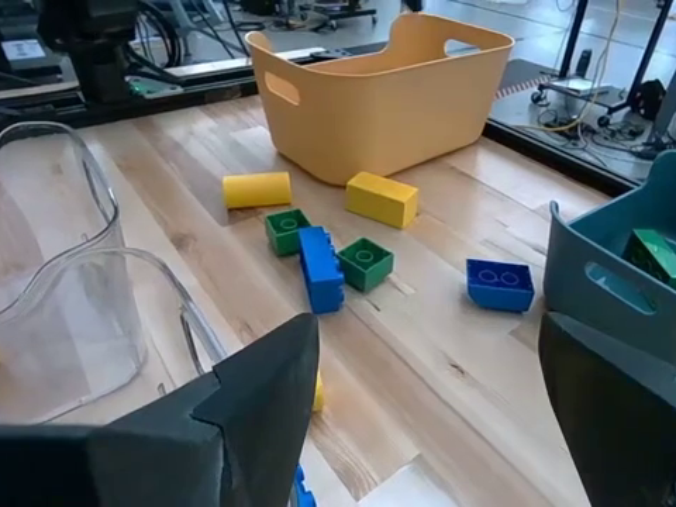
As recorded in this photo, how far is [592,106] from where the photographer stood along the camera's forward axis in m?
2.868

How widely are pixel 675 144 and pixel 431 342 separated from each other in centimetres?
301.9

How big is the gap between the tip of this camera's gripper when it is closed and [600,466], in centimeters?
4.4

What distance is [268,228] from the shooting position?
0.379 metres

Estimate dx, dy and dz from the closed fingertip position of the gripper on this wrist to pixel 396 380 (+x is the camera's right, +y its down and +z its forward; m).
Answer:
(0.015, 0.059, 0.170)

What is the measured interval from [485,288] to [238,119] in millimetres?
424

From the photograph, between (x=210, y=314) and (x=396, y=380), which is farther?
(x=210, y=314)

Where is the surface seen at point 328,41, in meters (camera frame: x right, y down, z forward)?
(-0.075, -1.968, 4.250)

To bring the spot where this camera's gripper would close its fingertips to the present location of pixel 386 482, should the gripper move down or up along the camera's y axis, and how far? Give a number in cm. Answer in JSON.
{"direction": "down", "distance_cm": 9.7}

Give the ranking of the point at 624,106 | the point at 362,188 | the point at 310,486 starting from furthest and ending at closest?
the point at 624,106 → the point at 362,188 → the point at 310,486

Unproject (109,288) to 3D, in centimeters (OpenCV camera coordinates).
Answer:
(-11.6, 1.8, 24.5)

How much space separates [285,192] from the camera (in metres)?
0.427

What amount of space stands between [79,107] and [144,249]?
0.303 meters

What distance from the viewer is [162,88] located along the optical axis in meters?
0.639

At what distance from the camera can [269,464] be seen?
0.076m

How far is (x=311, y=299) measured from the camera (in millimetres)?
316

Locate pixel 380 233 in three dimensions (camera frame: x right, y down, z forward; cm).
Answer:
(3.9, -1.8, 40.2)

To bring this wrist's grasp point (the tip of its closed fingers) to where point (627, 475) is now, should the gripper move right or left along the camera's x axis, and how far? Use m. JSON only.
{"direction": "right", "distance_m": 0.025}

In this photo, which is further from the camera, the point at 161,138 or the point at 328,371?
the point at 161,138

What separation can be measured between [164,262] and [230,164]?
0.171m

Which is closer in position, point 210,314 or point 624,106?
point 210,314

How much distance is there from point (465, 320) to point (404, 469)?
11.9cm

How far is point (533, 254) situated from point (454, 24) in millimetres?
337

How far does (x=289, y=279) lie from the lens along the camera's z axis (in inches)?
13.98

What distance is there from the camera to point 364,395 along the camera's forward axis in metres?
0.269

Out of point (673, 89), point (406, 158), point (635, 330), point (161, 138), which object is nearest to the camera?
point (635, 330)

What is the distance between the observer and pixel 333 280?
310mm
